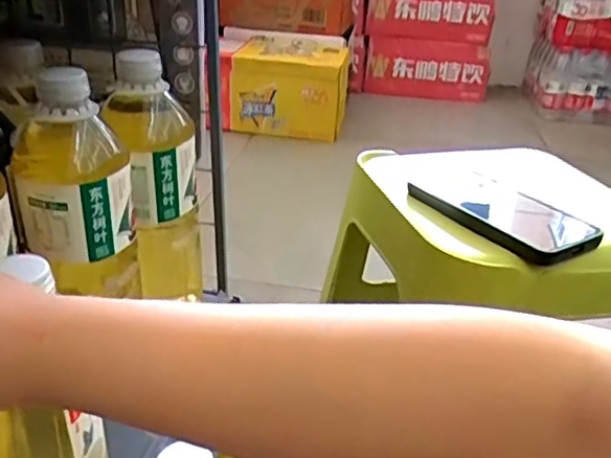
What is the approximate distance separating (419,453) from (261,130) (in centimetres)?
135.4

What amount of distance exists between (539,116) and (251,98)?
0.868 m

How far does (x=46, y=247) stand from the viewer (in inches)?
20.40

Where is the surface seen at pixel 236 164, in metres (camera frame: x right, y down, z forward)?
(-0.166, -0.156, 1.505)

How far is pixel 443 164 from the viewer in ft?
2.374

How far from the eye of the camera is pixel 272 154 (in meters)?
1.547

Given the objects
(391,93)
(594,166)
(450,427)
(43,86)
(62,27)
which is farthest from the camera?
(391,93)

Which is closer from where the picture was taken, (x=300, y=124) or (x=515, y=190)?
(x=515, y=190)

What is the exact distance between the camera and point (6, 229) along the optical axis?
470 millimetres

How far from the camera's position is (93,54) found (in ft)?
2.035

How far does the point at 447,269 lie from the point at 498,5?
4.473 ft

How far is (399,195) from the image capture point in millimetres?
575

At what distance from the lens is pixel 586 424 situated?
0.227 meters

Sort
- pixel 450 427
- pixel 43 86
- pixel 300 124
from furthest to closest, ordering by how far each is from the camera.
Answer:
pixel 300 124
pixel 43 86
pixel 450 427

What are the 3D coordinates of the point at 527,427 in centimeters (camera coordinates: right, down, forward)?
(8.3, 7.4, 23.3)

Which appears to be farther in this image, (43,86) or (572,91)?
(572,91)

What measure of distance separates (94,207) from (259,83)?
1.036m

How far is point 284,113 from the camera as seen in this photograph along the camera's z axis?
1.515 meters

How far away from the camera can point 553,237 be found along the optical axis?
73.8 centimetres

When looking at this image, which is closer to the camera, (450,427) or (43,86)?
(450,427)

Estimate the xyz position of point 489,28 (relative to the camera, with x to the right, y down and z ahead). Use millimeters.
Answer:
(505, -551, 1712)

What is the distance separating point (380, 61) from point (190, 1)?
1.272m

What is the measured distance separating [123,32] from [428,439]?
0.513 meters
